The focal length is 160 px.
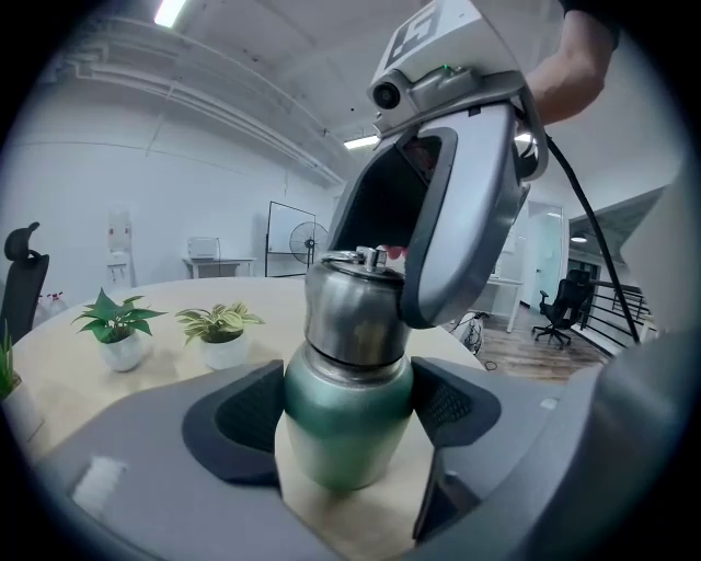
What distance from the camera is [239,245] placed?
7.688ft

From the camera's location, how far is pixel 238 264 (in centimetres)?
234.5

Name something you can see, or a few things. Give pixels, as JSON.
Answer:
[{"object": "bottle", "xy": [348, 438]}]

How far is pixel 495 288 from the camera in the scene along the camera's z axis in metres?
2.53

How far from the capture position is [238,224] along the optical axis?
7.411 feet

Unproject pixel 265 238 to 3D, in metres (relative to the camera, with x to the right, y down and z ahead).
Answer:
(-1.512, -0.743, 2.761)

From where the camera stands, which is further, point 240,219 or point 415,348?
point 240,219

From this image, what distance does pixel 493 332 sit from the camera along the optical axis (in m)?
1.89

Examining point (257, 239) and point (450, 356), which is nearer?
point (450, 356)

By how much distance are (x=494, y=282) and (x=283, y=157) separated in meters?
4.24

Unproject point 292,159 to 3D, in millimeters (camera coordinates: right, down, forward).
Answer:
(-1187, -2545, 2948)

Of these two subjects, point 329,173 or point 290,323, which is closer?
point 290,323

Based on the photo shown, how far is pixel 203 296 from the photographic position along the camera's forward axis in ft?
1.30

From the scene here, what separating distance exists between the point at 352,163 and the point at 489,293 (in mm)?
4261

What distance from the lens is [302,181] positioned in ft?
10.83

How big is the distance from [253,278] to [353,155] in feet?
11.40

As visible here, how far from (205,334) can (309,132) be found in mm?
3894

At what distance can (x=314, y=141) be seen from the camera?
2990 millimetres
